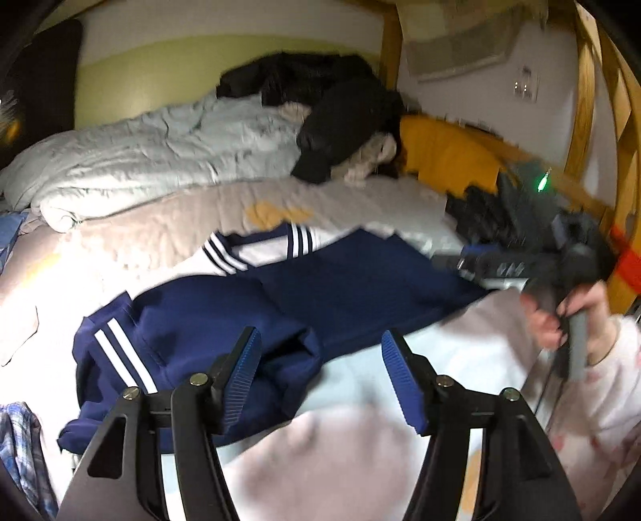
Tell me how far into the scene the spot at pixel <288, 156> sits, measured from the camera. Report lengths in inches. 26.8 in.
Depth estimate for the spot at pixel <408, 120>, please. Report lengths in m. 0.824 m.
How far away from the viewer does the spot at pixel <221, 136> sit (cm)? 68.5 cm.
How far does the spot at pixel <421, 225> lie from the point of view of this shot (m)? 0.507 m.
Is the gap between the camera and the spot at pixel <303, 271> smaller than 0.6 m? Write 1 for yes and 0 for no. 1
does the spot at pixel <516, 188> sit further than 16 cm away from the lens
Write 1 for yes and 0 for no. 1
